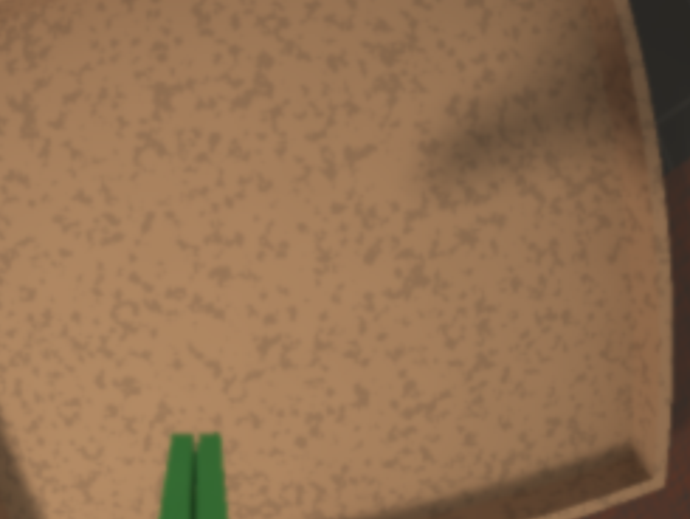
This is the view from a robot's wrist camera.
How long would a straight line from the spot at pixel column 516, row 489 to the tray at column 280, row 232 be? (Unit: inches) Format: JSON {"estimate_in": 5.1}
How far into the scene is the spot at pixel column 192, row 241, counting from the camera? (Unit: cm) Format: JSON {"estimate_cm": 17.5}
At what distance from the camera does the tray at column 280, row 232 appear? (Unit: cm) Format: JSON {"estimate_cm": 17.8}
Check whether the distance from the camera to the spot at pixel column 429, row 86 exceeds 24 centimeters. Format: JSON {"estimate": false}
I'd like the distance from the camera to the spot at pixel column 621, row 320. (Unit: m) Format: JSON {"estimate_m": 0.196}
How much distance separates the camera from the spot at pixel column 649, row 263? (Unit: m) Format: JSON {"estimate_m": 0.179}
